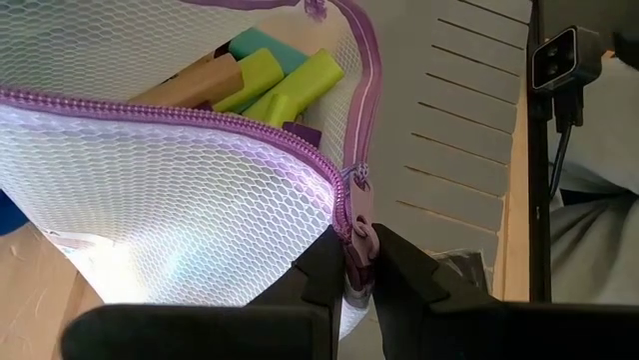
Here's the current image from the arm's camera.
From the lens, the point at (x=588, y=179) is about 11.7 inches away.
The camera is separated from the point at (x=424, y=198) by 11.1 inches.
In this image, the depth of the point at (x=604, y=199) is roughly 12.0 inches.
Along the optical axis, the point at (x=580, y=197) is offset behind the point at (x=351, y=256) by 8.3 inches.
The z-distance from the camera to the point at (x=498, y=173) is 11.8 inches.
